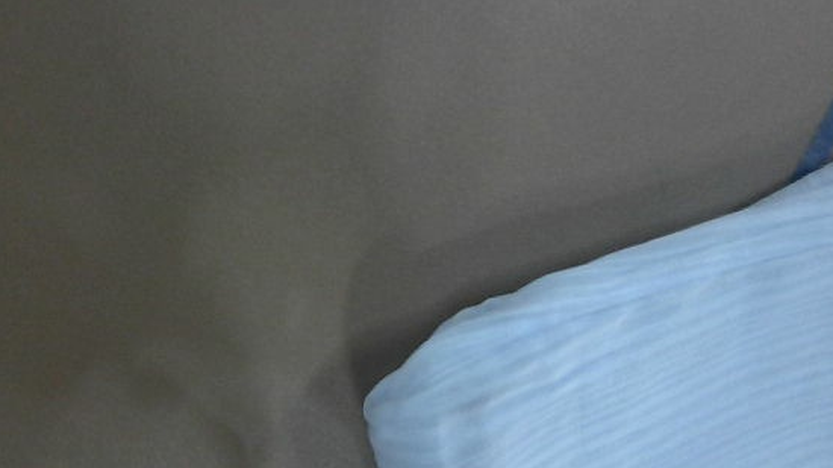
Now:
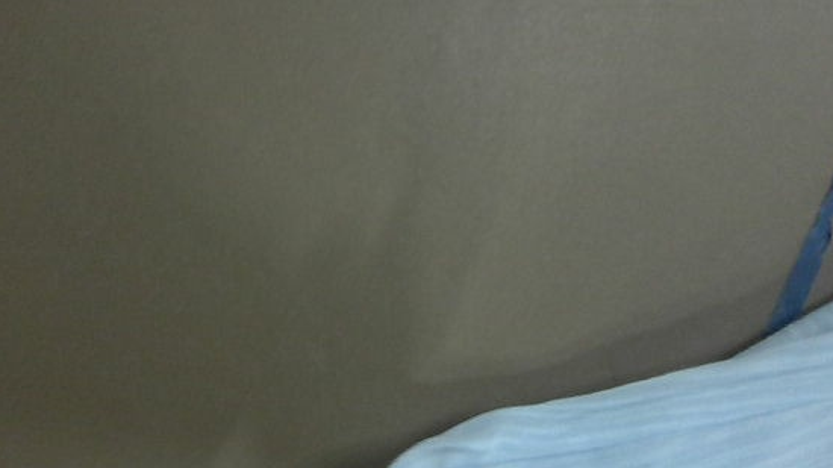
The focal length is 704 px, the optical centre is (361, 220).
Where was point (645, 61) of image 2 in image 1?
out of view
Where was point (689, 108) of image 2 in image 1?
out of view
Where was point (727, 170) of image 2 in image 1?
[759, 34]
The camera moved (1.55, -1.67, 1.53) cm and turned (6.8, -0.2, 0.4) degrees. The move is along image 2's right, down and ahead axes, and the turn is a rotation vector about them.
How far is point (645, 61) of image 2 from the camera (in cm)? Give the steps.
Match in image 1: out of view, so can't triangulate
Depth by eye ≈ 18.7 cm
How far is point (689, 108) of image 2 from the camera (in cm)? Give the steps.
Match in image 1: out of view, so can't triangulate
Depth by eye ≈ 19.2 cm
